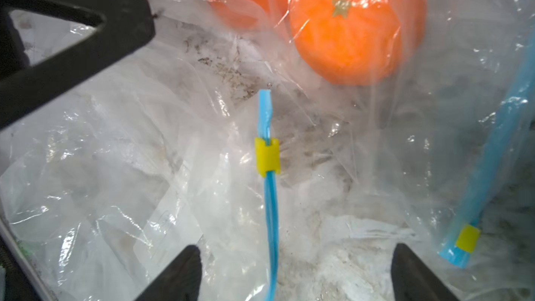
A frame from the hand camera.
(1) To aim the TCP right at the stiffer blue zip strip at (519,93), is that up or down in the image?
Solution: up
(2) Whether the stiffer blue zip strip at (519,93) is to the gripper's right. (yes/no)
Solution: yes
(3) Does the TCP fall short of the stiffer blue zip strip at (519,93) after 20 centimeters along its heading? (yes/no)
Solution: no
